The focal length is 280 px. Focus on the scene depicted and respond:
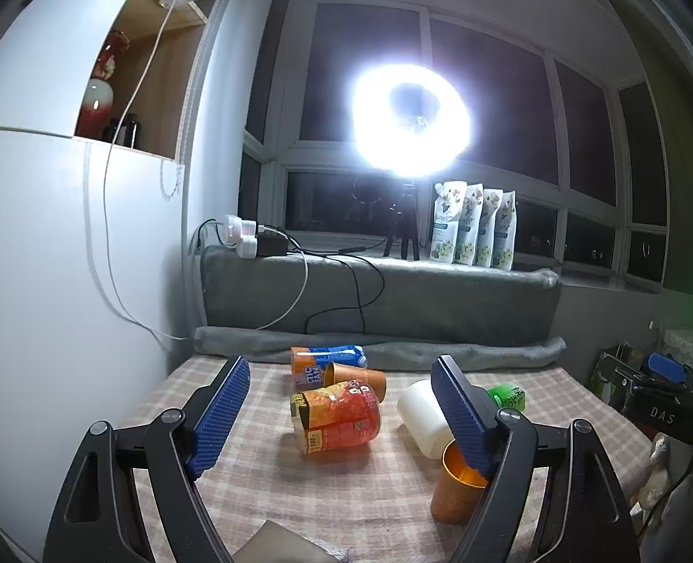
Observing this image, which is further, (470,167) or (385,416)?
(470,167)

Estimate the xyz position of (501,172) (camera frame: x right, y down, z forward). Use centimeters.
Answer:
(81.0, -56.8, 122.2)

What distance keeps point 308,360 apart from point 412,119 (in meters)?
0.59

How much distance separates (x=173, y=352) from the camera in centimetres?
50.6

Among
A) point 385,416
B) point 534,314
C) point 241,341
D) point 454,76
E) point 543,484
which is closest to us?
point 543,484

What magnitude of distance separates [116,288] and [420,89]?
78.3cm

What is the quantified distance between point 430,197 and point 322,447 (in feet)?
3.98

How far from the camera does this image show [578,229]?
127.7 centimetres

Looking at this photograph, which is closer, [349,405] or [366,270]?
[349,405]

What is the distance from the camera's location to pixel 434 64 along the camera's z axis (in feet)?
3.65

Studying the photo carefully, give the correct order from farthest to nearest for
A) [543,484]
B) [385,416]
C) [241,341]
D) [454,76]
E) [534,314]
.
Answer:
[454,76] > [534,314] > [241,341] > [385,416] > [543,484]

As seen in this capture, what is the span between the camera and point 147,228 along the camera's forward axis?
0.40 m

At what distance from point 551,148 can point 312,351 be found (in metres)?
1.75

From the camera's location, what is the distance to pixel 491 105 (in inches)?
46.04

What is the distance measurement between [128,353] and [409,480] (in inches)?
18.36

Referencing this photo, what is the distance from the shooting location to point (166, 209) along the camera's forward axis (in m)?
0.46

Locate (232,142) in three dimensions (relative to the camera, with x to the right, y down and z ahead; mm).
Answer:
(-330, -405, 695)

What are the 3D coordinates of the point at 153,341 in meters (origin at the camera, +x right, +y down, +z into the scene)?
(-0.368, 0.114, 0.434)

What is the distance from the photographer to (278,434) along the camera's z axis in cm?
32.6

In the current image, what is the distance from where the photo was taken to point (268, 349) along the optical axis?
0.52 meters

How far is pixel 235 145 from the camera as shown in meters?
0.72

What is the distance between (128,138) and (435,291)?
2.494 ft
